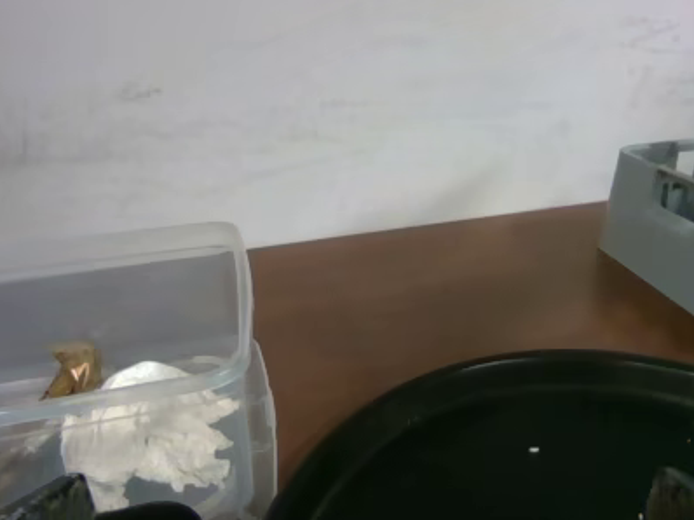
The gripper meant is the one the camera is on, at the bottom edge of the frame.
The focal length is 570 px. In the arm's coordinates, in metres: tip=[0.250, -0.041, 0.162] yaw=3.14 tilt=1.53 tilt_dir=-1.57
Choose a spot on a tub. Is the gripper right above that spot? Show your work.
Tub: pixel (164, 285)
Where the gripper would land: below the picture
Gap right in the picture ≈ -0.150 m
Gap up in the picture ≈ 0.291 m
Picture right, in the arm's axes = (cos(yaw), sin(yaw)) = (cos(3.14), sin(3.14)) = (-1.000, 0.002)
Picture up, in the arm's axes = (-sin(yaw), cos(yaw)) = (-0.002, -1.000)
Move = gap right × picture right + gap up × picture up = -0.150 × (-1.000, 0.002) + 0.291 × (-0.002, -1.000) = (0.149, -0.291) m
New position = tip + move = (0.250, -0.041) + (0.149, -0.291) = (0.399, -0.332) m
Distance to move = √(0.149² + (-0.291)²) = 0.327 m
Lined up (within 0.02 m)? 0.327 ≥ 0.02, so no
